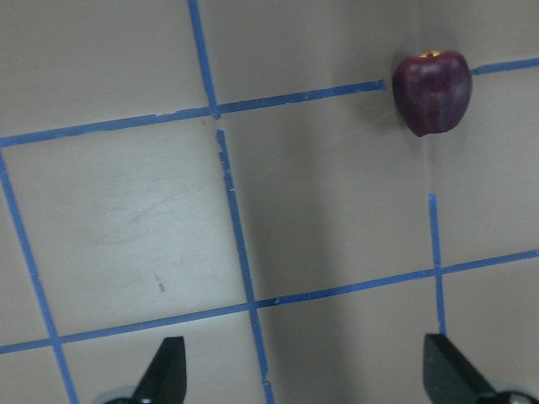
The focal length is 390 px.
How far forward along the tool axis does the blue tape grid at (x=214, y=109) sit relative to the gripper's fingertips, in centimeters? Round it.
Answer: 29 cm in the pointing direction.
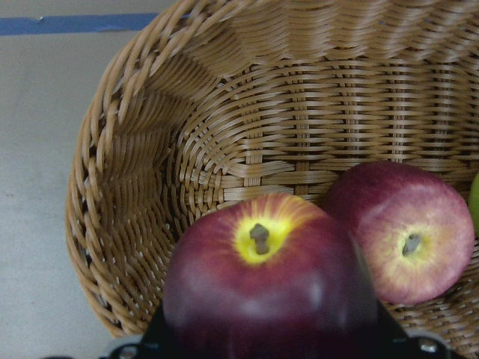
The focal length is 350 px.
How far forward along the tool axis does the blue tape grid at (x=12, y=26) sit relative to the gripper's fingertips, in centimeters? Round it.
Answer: 6 cm in the pointing direction.
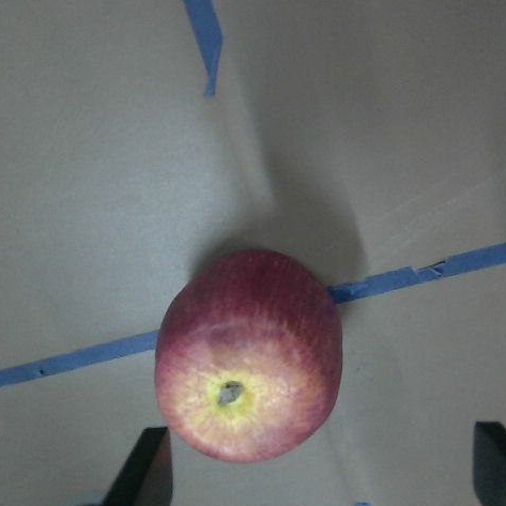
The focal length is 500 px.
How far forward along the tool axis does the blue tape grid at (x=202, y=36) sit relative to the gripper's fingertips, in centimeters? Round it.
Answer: 4 cm in the pointing direction.
